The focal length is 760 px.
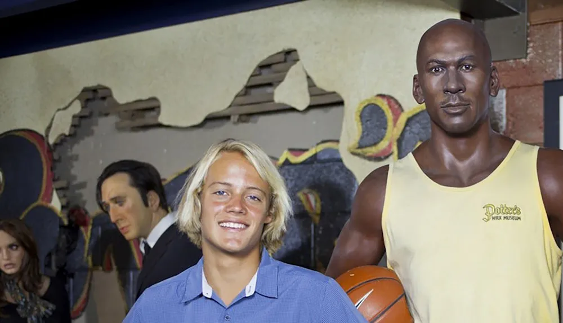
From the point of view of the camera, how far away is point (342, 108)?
3.13 metres

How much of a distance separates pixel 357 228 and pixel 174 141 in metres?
1.68

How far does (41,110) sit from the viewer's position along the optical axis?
13.5ft

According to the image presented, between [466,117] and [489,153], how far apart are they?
15 centimetres

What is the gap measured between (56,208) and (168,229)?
1.33 metres

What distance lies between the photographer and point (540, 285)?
74.7 inches

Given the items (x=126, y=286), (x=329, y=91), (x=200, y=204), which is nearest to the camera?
(x=200, y=204)

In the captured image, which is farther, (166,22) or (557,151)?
(166,22)

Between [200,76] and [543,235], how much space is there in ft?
6.50

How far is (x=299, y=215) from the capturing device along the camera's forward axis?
127 inches

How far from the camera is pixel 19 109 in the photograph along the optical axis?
4.22 meters

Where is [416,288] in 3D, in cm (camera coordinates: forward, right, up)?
(197, 35, -33)

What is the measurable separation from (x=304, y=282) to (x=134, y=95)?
2354mm

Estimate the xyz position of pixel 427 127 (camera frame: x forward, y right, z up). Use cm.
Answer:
(289, 56, 13)

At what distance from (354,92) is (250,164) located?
1.47 meters

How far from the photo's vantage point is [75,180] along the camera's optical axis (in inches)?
158

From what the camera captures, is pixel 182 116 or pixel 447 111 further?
pixel 182 116

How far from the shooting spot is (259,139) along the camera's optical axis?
337cm

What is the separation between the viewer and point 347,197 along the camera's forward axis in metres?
3.08

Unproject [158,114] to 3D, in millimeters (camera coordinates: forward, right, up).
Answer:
(3662, -592, 225)

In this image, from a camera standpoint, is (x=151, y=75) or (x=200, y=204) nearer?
(x=200, y=204)

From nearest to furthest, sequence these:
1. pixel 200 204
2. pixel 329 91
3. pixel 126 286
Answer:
1. pixel 200 204
2. pixel 329 91
3. pixel 126 286

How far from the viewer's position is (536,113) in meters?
2.73
